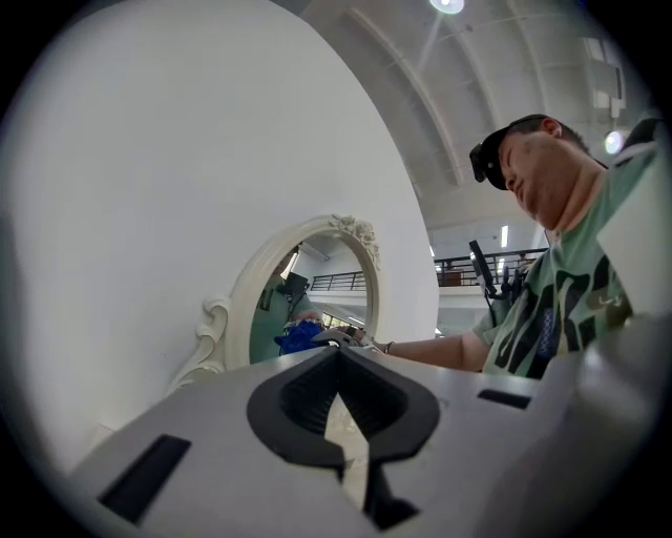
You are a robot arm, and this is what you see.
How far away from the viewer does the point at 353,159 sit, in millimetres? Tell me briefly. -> Seen from the camera, the point at 353,159 lies at a depth of 677 millimetres.
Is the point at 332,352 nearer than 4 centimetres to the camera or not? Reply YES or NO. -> NO
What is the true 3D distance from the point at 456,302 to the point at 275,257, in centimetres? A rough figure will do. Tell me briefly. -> As the crow flies, the point at 456,302 to the point at 275,257 is 431 centimetres.
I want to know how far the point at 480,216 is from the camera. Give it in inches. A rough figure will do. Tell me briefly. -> Along the camera's viewing axis, the point at 480,216 is 158 inches out.
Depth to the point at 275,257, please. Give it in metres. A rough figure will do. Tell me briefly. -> The distance from the camera to the point at 275,257 is 0.35 metres.
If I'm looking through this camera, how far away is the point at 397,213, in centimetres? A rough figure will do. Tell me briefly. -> From the viewpoint of this photo, the point at 397,213 is 98 centimetres away.
